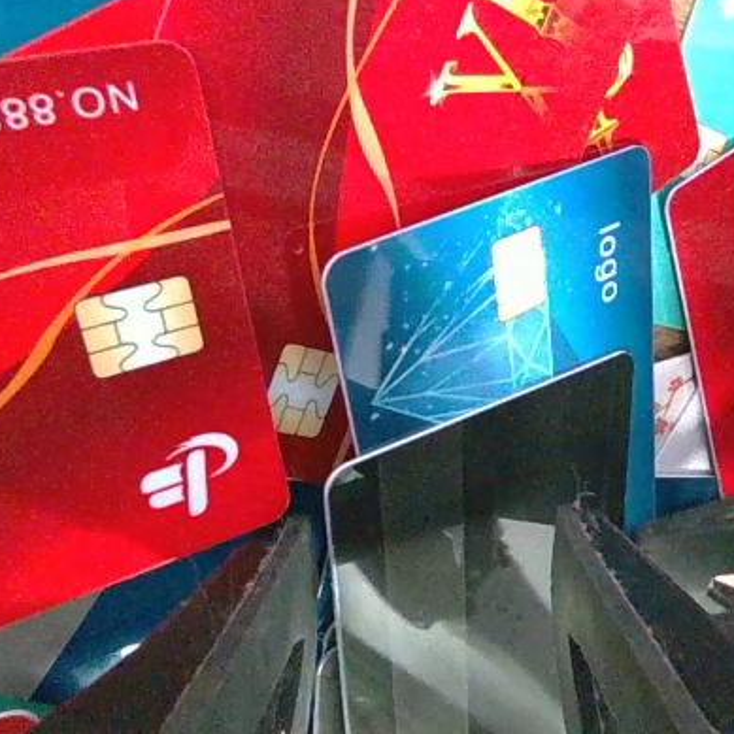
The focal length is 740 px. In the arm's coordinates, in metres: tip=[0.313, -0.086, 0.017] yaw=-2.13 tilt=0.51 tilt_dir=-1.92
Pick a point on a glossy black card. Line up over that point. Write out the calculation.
Glossy black card: at (470, 453)
Spot straight below the gripper: (430, 551)
Offset right in the picture ≈ 0.008 m
Offset up in the picture ≈ 0.012 m
Picture right, in the arm's axes = (cos(yaw), sin(yaw)) = (cos(-2.13), sin(-2.13)) = (-0.531, -0.848)
Picture up, in the arm's axes = (-sin(yaw), cos(yaw)) = (0.848, -0.531)
Move = offset right × picture right + offset up × picture up = 0.008 × (-0.531, -0.848) + 0.012 × (0.848, -0.531) = (0.006, -0.013) m
Goal = tip + move = (0.313, -0.086) + (0.006, -0.013) = (0.319, -0.099) m
Distance to move = √(0.006² + (-0.013)²) = 0.014 m
Lined up already (within 0.02 m)? 0.014 < 0.02, so yes
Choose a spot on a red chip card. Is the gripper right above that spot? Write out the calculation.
Red chip card: at (29, 376)
Spot straight below the gripper: (430, 551)
Offset right in the picture ≈ -0.040 m
Offset up in the picture ≈ 0.034 m
Picture right, in the arm's axes = (cos(yaw), sin(yaw)) = (cos(-2.13), sin(-2.13)) = (-0.531, -0.848)
Picture up, in the arm's axes = (-sin(yaw), cos(yaw)) = (0.848, -0.531)
Move = offset right × picture right + offset up × picture up = -0.040 × (-0.531, -0.848) + 0.034 × (0.848, -0.531) = (0.050, 0.016) m
Goal = tip + move = (0.313, -0.086) + (0.050, 0.016) = (0.363, -0.070) m
Distance to move = √(0.050² + 0.016²) = 0.052 m
Lined up (within 0.02 m)? 0.052 ≥ 0.02, so no
